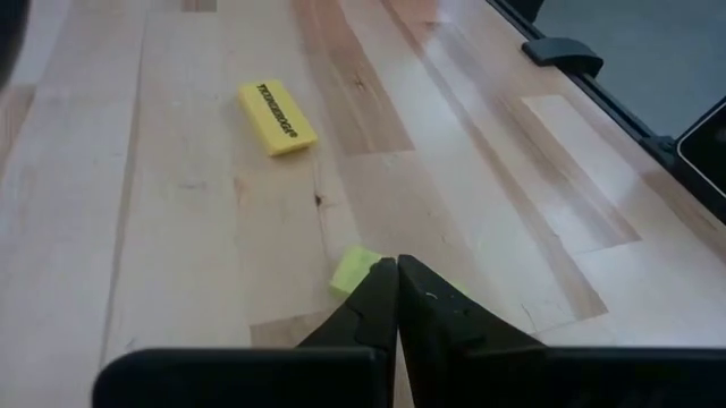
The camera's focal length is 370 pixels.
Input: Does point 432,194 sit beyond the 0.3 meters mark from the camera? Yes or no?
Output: no
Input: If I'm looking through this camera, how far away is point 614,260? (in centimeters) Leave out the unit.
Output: 16.4
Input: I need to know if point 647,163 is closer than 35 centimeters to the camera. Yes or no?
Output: yes
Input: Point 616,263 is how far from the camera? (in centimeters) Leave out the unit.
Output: 16.3
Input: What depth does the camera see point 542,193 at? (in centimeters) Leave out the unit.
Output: 18.5
